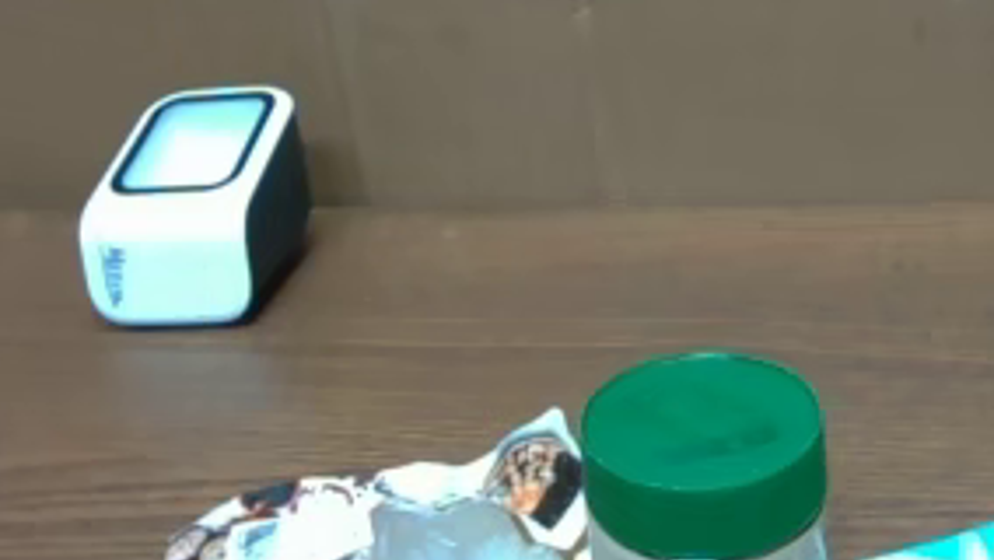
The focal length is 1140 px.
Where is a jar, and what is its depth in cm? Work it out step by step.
Position in the image: (701, 428)
Endpoints: (592, 536), (819, 529)
Size in pixels = sqrt((819 - 592)**2 + (536 - 529)**2) = 227 px
Physical size ~ 5.9 cm
Depth = focal length * physical size / size in pixels = 1140 * 5.9 / 227 = 29.6 cm
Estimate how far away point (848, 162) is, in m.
0.620
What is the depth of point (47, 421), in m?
0.504
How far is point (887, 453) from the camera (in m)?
0.418
